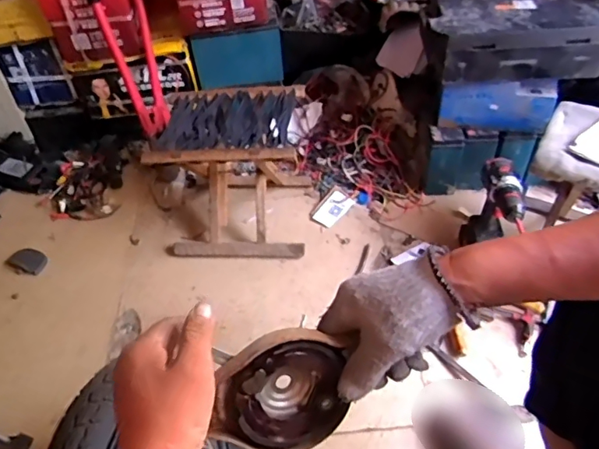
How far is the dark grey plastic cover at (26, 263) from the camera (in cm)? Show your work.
Edge pixels: (10, 255), (45, 266)
Physical size: about 8.7 cm
Size in the image = sqrt((45 - 10)^2 + (266 - 255)^2) = 37 px
Focal length: about 510 px
Distance = focal length * physical size / size in the image = 510 * 8.7 / 37 = 119.9 cm
